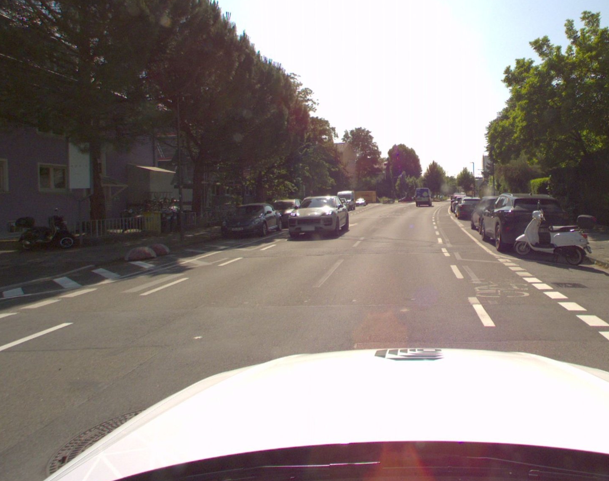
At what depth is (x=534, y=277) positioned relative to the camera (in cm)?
676

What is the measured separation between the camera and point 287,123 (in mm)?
22499

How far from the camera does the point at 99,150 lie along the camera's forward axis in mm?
15207

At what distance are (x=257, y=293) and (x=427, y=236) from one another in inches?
377

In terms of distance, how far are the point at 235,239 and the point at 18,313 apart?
434 inches

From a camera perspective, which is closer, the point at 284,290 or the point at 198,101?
the point at 284,290

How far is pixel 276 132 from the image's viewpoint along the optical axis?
2232cm

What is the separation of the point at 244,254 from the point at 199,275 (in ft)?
10.8

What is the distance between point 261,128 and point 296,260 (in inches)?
629

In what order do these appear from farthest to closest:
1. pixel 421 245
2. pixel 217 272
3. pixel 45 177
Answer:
1. pixel 45 177
2. pixel 421 245
3. pixel 217 272

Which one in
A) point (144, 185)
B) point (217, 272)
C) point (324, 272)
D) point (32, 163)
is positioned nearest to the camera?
point (324, 272)

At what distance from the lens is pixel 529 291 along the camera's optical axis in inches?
231

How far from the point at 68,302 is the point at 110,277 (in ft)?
8.29

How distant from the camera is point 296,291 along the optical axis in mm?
7104

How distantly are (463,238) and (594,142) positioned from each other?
884cm

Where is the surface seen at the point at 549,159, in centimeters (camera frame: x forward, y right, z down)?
(1717, 1161, -371)

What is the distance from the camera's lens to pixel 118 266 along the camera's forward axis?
39.6ft

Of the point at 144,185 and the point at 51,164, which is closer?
the point at 51,164

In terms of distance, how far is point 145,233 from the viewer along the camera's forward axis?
19.8 m

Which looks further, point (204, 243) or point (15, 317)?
point (204, 243)

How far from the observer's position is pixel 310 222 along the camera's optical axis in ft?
56.6

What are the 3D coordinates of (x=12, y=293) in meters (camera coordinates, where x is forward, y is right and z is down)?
(9.14, -5.13, 0.87)

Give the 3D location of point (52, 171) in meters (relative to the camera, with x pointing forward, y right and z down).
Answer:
(23.46, -11.97, -3.52)
